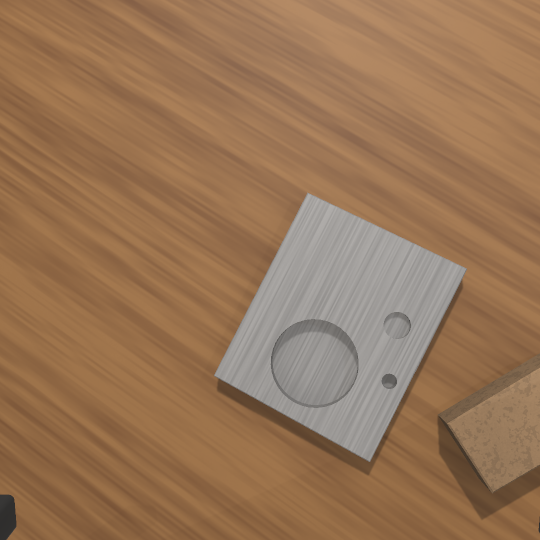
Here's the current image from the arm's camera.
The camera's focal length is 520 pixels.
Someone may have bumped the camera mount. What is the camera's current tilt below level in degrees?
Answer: Roughly 81°.
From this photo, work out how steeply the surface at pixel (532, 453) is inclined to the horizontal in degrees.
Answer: Roughly 0°.
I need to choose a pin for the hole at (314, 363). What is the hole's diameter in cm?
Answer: Roughly 4.2 centimeters.
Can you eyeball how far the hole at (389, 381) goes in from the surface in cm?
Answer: Roughly 0.6 centimeters.
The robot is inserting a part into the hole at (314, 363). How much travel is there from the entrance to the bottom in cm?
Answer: Roughly 0.8 centimeters.
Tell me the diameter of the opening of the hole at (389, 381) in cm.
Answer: Roughly 0.7 centimeters.
